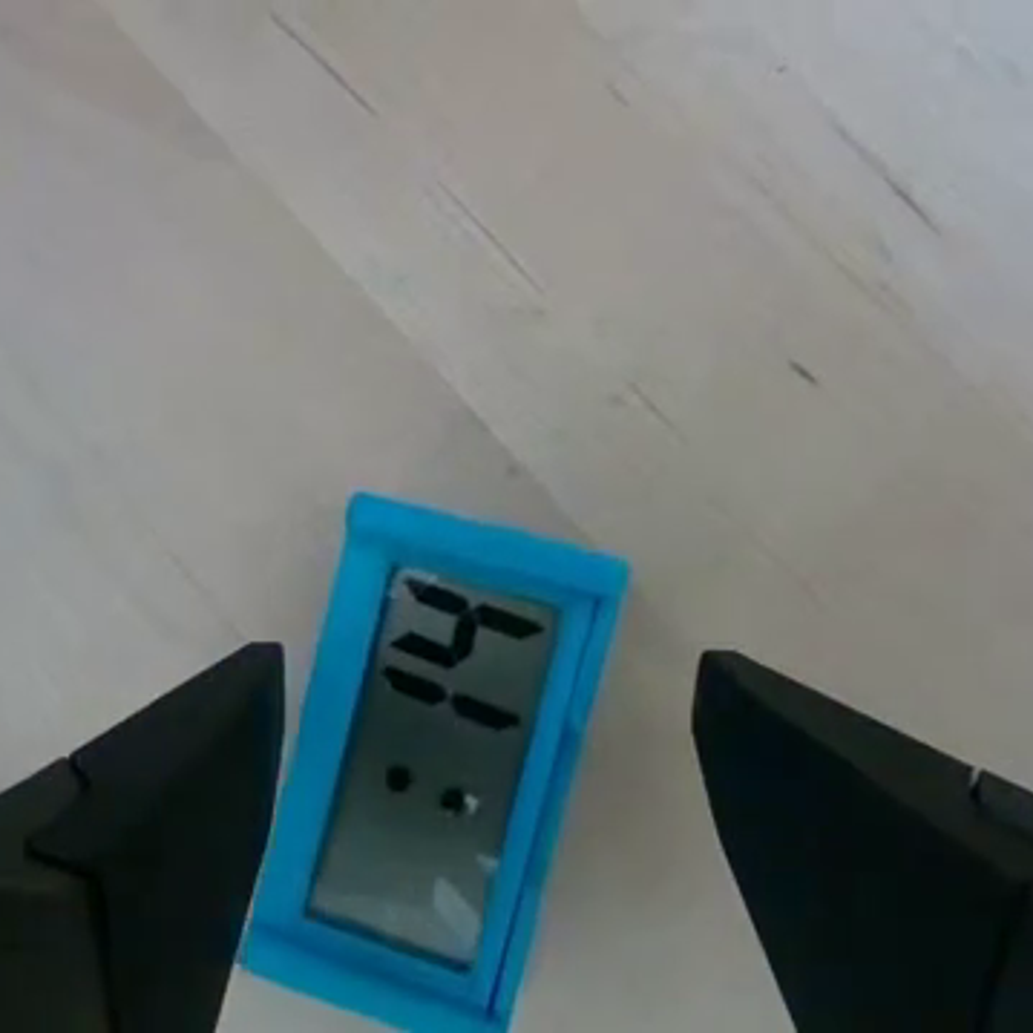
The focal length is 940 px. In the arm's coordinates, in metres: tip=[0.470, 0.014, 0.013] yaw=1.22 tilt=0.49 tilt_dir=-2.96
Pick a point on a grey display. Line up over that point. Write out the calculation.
Grey display: at (464, 640)
Where the gripper would land: (493, 682)
Gap right in the image ≈ -0.003 m
Gap up in the image ≈ 0.005 m
Image right, in the arm's axes = (cos(yaw), sin(yaw)) = (cos(1.22), sin(1.22)) = (0.344, 0.939)
Image up, in the arm's axes = (-sin(yaw), cos(yaw)) = (-0.939, 0.344)
Move = gap right × image right + gap up × image up = -0.003 × (0.344, 0.939) + 0.005 × (-0.939, 0.344) = (-0.006, -0.001) m
Target = tip + move = (0.470, 0.014) + (-0.006, -0.001) = (0.464, 0.013) m
Distance to move = √((-0.006)² + (-0.001)²) = 0.006 m
Lined up before the move (within 0.02 m)? 0.006 < 0.02, so yes
